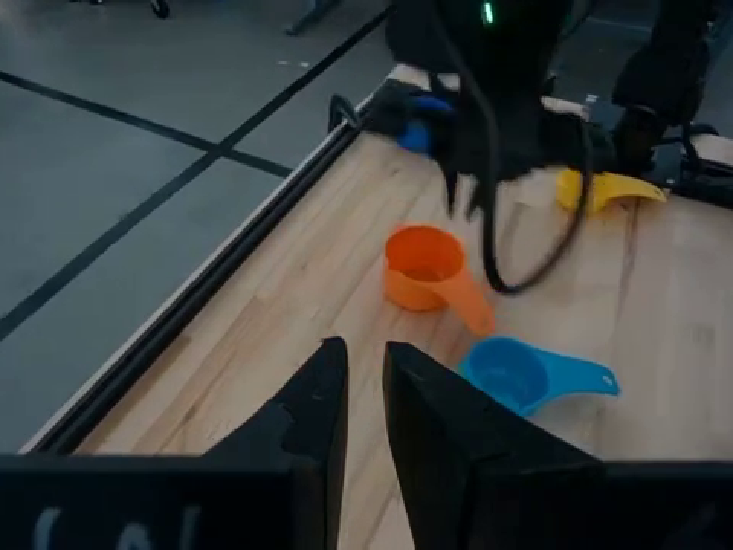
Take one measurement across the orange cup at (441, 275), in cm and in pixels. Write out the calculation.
Actual span ≈ 10.5 cm
Edges: (385, 255), (482, 291)
Span in pixels = √((482 − 385)² + (291 − 255)²) = 103 px
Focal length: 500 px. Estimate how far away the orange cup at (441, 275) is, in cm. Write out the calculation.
Depth = focal length × actual span / span in pixels = 500 × 10.5 / 103 = 51.0 cm
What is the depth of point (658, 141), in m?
0.659
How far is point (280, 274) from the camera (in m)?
0.556
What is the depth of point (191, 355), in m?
0.481
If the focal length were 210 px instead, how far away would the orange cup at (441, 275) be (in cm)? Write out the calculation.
Depth = focal length × actual span / span in pixels = 210 × 10.5 / 103 = 21.4 cm
